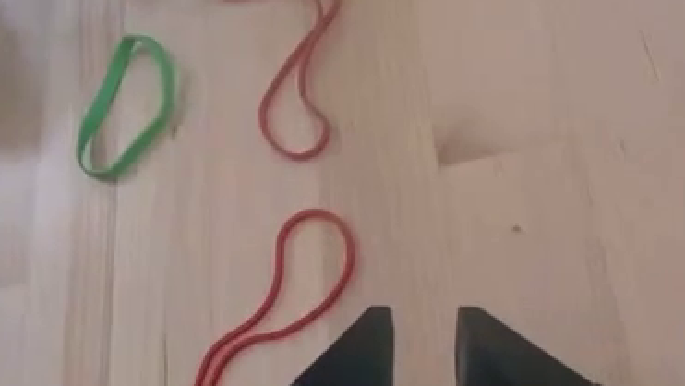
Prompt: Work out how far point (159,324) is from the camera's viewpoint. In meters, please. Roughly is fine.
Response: 0.23

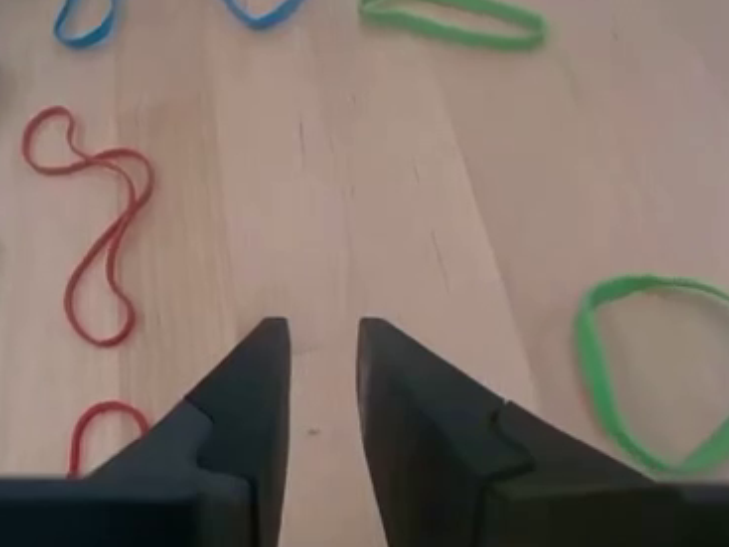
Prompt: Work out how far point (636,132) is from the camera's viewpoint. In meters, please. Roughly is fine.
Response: 0.25

